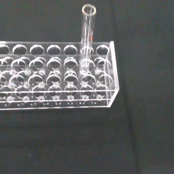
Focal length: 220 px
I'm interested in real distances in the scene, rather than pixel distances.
pixel (56, 130) distance from pixel (148, 96):
16.4 cm
pixel (37, 134)/pixel (2, 10) farther from lens:
pixel (2, 10)
camera depth of pixel (15, 119):
34.7 cm
pixel (56, 130) range from camera:
34.4 cm
pixel (98, 72) depth:
36.2 cm
